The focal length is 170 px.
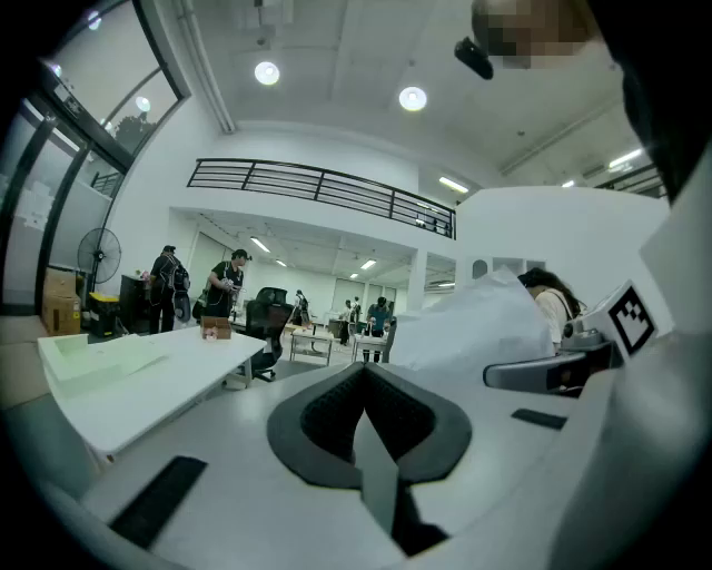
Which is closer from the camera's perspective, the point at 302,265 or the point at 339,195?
the point at 339,195

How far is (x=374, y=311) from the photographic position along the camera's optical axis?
3.525m

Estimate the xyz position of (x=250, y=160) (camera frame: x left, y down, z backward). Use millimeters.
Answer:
(2386, -2661, -2805)

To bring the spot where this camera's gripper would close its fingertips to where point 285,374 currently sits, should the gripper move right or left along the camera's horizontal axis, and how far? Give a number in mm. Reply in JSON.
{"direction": "left", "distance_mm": 1061}

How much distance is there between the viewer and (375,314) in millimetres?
3505

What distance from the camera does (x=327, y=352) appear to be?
10.486 feet

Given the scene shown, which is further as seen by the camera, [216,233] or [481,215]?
[216,233]

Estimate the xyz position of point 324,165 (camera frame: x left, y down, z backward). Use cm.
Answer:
(79.1, -258.3, -321.7)

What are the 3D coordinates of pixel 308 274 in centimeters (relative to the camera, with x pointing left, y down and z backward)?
(195.2, -31.4, -620.1)

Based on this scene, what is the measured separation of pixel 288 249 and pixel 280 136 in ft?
10.666

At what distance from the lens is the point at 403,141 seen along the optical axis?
10.777 feet

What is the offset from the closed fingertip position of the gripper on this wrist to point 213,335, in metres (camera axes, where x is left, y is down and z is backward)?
(0.923, 0.276, -0.713)

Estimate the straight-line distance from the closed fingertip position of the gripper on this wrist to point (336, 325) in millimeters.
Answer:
5513

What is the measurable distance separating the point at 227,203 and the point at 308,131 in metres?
2.565

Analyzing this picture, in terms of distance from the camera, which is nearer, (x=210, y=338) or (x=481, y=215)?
(x=210, y=338)

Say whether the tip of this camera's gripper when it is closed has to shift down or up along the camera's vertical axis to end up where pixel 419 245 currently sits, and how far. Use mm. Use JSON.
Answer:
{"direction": "up", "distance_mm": 792}

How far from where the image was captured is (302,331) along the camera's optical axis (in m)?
2.767

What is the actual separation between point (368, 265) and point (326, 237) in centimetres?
152.8

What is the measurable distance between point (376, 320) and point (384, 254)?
5.881 feet

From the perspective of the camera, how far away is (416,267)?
10.280ft

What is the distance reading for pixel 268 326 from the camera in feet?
5.141

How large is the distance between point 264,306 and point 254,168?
3.277 metres

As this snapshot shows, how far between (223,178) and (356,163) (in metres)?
3.004

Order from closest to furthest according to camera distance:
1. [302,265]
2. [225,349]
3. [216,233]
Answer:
[225,349], [216,233], [302,265]

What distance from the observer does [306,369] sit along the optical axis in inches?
97.68

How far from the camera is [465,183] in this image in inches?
157.77

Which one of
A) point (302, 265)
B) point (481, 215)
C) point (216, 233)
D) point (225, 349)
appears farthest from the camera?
point (302, 265)
